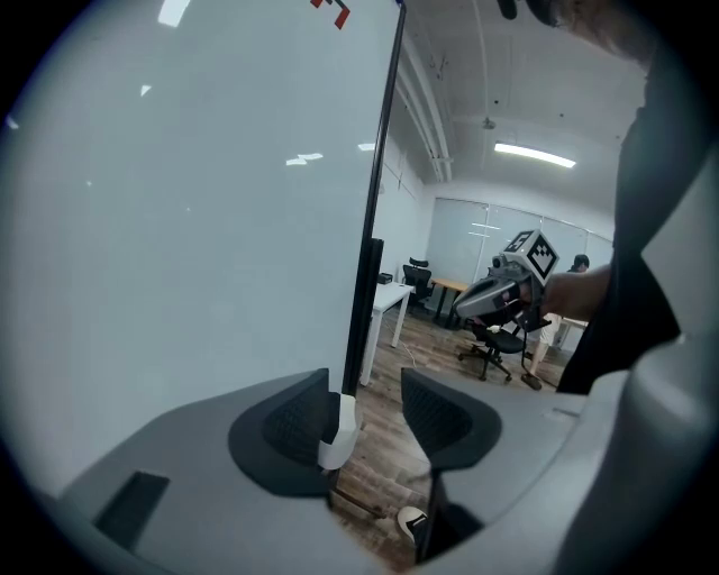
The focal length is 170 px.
In camera coordinates, the surface at (399, 409) has a depth of 115.9 centimeters.
In camera coordinates, the surface at (308, 439) has a depth of 6.4 centimeters.
In camera coordinates, the surface at (336, 243) has a depth of 17.1 centimeters.
In camera coordinates, the surface at (446, 318) has a depth of 313.7 centimeters.
